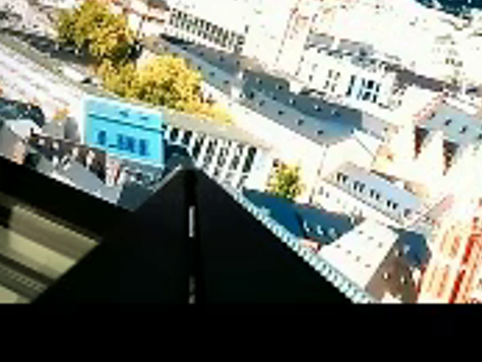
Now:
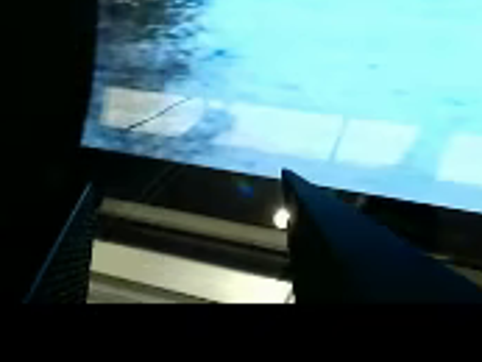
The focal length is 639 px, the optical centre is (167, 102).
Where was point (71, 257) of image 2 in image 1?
on the gripper
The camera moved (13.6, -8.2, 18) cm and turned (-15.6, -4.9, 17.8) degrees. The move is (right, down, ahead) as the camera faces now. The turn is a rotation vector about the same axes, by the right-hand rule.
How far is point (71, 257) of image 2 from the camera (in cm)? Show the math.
Same point in image 1: it moves with the camera, so can't triangulate
Depth ≈ 13.6 cm
